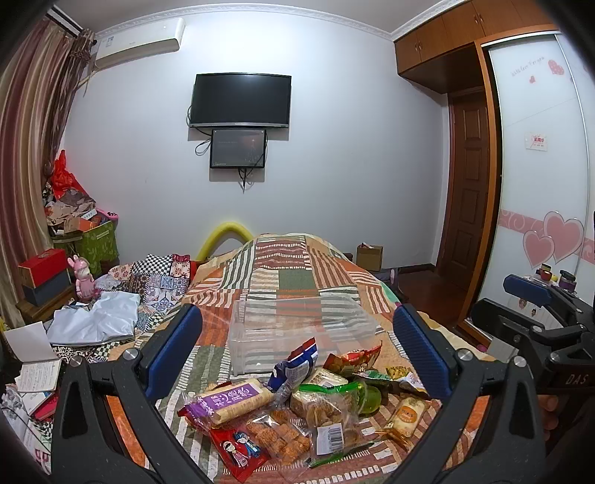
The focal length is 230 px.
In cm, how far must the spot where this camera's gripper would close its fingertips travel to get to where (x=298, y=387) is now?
17.8

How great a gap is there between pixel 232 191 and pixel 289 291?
1224 millimetres

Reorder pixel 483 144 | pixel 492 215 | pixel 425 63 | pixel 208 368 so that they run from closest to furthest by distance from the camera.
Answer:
pixel 208 368
pixel 492 215
pixel 425 63
pixel 483 144

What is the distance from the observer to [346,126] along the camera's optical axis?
5.583 ft

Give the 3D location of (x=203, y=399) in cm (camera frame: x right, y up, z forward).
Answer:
(-10.6, -17.8, 19.4)

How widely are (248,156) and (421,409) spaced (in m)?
1.639

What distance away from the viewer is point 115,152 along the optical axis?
50.95 inches

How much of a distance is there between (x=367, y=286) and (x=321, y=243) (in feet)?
1.218

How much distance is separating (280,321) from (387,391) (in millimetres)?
322

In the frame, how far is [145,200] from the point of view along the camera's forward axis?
147.8cm

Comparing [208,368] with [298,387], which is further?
[208,368]

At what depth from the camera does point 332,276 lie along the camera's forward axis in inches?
28.81

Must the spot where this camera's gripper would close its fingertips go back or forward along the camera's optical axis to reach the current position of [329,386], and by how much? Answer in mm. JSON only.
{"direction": "forward", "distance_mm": 139}

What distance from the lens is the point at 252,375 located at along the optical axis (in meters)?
0.329

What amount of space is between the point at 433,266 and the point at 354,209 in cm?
127.5

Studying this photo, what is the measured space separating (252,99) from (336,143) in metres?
0.757

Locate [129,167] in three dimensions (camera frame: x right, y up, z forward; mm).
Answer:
(-1322, 572, 1371)

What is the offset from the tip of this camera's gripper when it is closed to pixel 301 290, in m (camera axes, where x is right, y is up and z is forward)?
(0.010, -0.108, 0.511)

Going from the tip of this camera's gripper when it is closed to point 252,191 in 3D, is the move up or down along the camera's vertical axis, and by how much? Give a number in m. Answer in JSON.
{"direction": "up", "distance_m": 0.402}

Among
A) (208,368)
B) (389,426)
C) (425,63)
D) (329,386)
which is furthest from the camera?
(425,63)

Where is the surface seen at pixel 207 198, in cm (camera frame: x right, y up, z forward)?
(-68.5, 31.6, 160.9)

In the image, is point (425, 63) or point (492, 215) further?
point (425, 63)

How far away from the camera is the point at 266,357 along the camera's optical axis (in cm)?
34.7

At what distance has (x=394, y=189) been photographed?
6.465ft

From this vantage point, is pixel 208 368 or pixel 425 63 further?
pixel 425 63

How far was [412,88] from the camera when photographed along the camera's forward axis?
1734mm

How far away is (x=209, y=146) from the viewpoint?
1.506 meters
